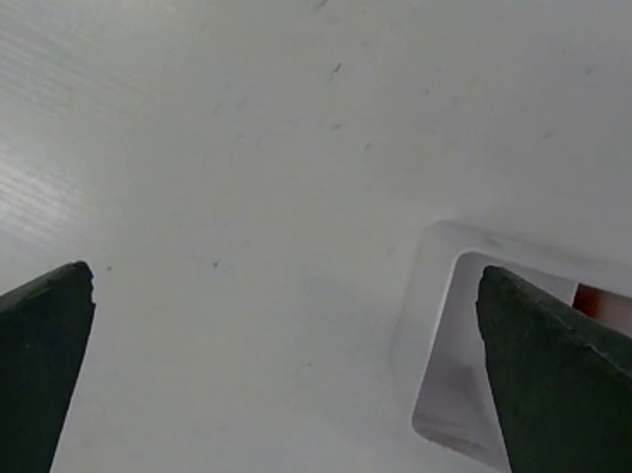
What distance separates the surface at (538, 292) from the camera, in cm? 12.4 centimetres
is the surface at (507, 144) behind the surface at (595, 417) depth-wise
Write 1 for yes and 0 for no. 1
Can you tell if the surface at (0, 35) is more than 50 centimetres away from the camera? Write 1 for yes and 0 for no. 0
Tell me the distance between the camera and the surface at (312, 72). In cm, please. 35.1 centimetres
What's the z-distance of the surface at (327, 319) from the camera, in cm? 38.0 centimetres
What is the distance between the camera and the surface at (266, 324), in cm? 37.9 centimetres
Measure the straight-line distance from the surface at (0, 35) to the surface at (266, 324). In cm, please. 20.9 centimetres
